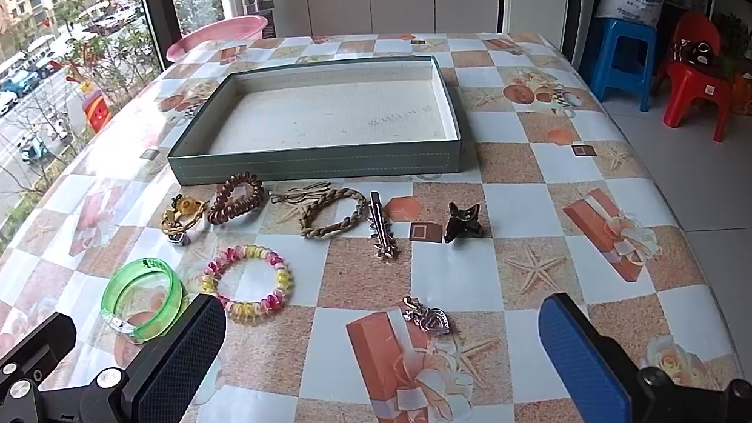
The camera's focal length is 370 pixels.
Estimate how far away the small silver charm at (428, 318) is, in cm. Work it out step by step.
True size ≈ 3.2 cm
Opposite edges: (406, 308), (450, 328)
Size in pixels = √((450 - 406)² + (328 - 308)²) = 48 px
Distance = focal length · true size / size in pixels = 370 · 3.2 / 48 = 24.7 cm
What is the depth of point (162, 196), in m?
0.35
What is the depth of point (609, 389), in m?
0.06
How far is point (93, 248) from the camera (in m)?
0.29
